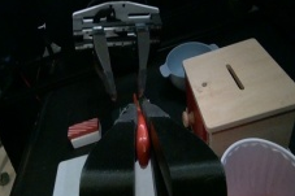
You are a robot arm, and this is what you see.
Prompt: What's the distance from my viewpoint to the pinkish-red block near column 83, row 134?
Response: Close to 0.506 meters.

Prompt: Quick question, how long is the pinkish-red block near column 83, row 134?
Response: I'd say 0.083 meters.

